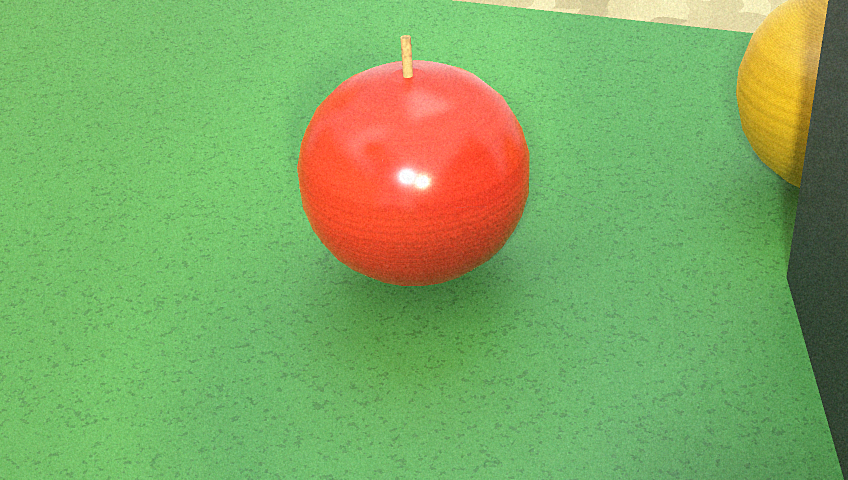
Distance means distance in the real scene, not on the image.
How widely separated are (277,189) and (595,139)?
101 mm

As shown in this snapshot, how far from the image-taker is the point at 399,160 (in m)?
0.270

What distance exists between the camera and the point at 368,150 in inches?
10.73

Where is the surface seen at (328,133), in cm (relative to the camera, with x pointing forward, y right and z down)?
(28.0, -2.3, -2.6)

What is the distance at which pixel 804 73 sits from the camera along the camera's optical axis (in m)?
0.300

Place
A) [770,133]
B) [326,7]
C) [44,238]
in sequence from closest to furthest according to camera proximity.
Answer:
[770,133]
[44,238]
[326,7]

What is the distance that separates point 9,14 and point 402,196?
27.7 cm

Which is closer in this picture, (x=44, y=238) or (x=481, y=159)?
(x=481, y=159)

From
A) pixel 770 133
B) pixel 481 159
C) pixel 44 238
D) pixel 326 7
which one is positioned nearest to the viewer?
pixel 481 159

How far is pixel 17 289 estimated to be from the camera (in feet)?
1.027

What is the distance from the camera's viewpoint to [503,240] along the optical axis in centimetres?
29.1

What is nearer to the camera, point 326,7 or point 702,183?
point 702,183

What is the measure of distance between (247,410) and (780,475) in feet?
0.388

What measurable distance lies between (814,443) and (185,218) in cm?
18.4

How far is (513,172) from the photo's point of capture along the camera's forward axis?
0.928ft

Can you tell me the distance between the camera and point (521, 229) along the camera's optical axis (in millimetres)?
325

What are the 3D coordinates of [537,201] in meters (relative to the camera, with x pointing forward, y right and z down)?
(0.337, 0.033, -0.011)

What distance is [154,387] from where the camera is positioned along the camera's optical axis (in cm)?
27.6

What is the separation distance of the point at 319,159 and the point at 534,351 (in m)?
0.070

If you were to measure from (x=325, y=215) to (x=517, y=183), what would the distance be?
0.048 metres

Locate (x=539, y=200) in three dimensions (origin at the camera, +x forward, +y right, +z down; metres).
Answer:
(0.337, 0.034, -0.011)

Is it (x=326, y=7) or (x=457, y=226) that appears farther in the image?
(x=326, y=7)

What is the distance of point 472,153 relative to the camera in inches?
10.78
